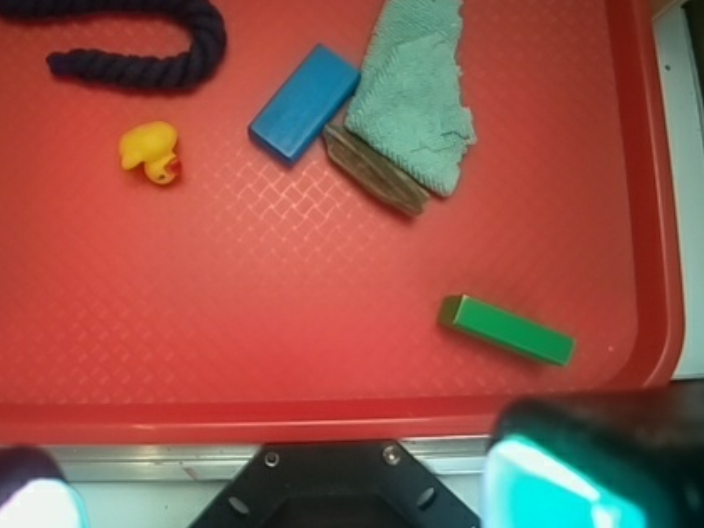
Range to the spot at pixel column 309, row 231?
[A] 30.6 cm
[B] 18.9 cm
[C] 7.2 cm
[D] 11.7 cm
A
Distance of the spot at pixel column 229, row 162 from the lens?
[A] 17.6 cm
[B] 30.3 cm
B
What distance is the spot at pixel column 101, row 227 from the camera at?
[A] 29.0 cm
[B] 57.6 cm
A
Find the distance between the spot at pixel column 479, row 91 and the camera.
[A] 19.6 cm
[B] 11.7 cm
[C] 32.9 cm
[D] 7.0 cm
C
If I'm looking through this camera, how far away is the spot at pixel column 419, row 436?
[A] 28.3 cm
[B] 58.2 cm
A
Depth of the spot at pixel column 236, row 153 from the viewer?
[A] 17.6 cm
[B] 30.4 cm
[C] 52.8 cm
B
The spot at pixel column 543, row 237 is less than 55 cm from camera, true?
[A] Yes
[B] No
A
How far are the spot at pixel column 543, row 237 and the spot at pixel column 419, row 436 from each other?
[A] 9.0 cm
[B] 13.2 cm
B
